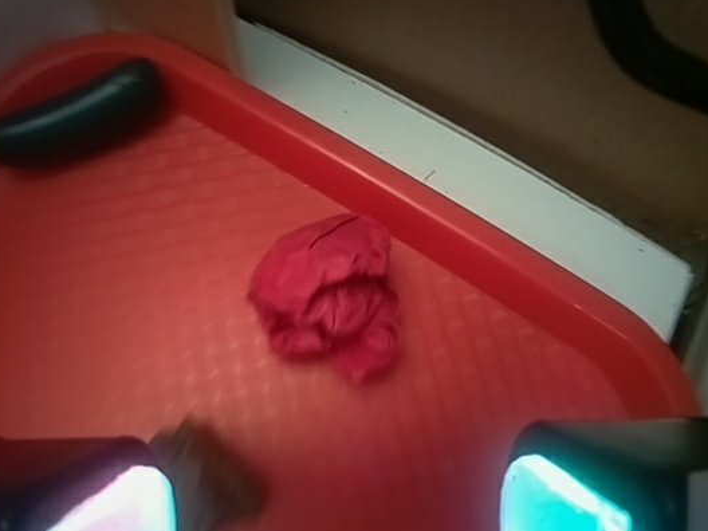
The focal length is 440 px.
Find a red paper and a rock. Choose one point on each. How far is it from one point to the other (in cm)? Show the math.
Red paper: at (327, 298), depth ≈ 12.7 cm
Rock: at (207, 482), depth ≈ 12.9 cm
Offset across the image ≈ 6.5 cm
Depth offset = 12.9 − 12.7 = 0.2 cm
Distance = √(offset across the image² + depth offset²) = √(6.5² + 0.2²) = 6.5 cm
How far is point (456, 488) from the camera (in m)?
0.15
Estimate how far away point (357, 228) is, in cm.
13.6
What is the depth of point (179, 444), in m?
0.13
